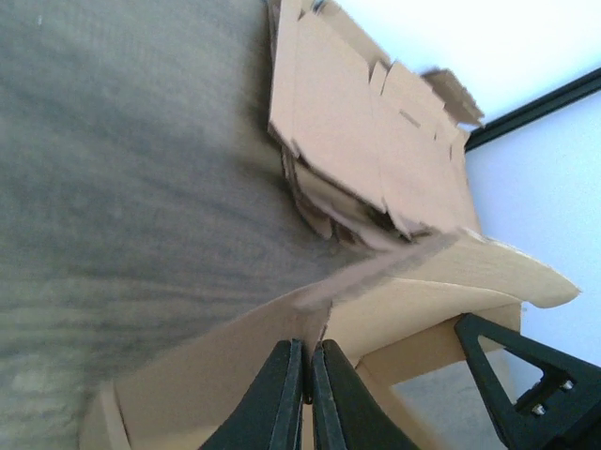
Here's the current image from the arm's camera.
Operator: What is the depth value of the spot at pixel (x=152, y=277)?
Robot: 21.4 cm.
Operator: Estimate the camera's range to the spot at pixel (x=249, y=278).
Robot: 26.9 cm.
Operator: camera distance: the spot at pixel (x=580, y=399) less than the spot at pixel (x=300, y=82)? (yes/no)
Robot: Yes.
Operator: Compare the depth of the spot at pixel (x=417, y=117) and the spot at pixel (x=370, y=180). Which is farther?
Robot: The spot at pixel (x=417, y=117).
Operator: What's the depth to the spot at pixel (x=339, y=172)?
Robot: 35.7 cm.
